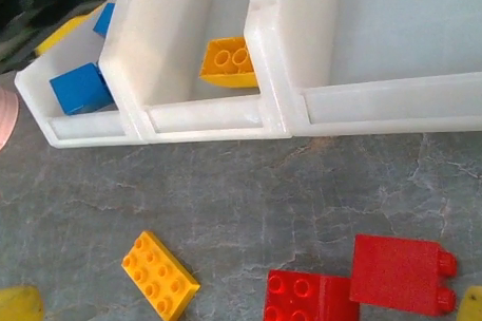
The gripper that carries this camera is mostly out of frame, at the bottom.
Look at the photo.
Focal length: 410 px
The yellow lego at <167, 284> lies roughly 20.3 centimeters from the fingertips.
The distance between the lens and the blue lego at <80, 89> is 34.4 centimeters.
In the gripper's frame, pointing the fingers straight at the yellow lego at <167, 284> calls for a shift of 5.7 centimeters left and 13.2 centimeters down.
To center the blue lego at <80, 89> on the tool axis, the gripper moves 14.2 centimeters left and 3.1 centimeters down.
